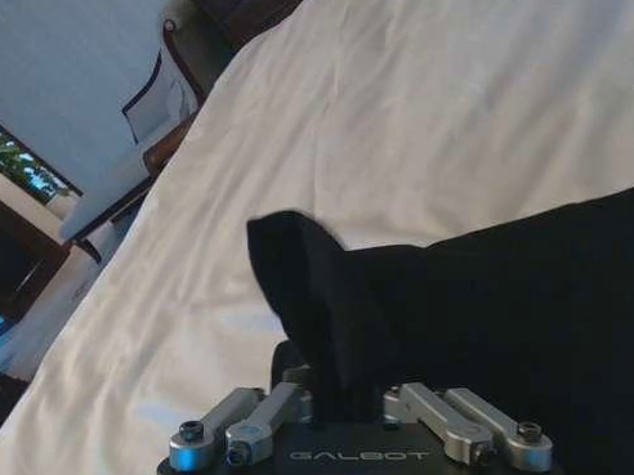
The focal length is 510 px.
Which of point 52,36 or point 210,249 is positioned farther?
point 52,36

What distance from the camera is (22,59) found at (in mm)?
3689

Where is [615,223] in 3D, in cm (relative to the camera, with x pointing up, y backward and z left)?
(0.7, -24.5, -14.6)

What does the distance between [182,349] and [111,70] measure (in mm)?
3693

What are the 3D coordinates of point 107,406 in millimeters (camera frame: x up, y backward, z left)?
(-169, -496, 210)

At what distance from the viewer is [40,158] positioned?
4204mm

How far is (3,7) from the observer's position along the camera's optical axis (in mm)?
3476

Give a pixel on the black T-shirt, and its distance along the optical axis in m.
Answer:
(583,299), 0.223 m

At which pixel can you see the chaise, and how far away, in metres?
[155, 93], 3.628 metres

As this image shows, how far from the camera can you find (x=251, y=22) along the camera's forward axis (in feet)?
9.606

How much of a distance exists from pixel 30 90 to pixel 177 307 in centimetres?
400.8

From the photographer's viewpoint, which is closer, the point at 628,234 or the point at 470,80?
the point at 628,234

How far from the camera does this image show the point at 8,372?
361.3 cm

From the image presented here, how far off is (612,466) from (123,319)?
22.38 inches

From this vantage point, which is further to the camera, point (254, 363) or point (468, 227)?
point (254, 363)

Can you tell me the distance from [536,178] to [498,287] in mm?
114

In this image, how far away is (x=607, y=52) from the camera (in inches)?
14.60

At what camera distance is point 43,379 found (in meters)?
0.617

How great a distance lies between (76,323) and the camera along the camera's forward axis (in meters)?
0.691
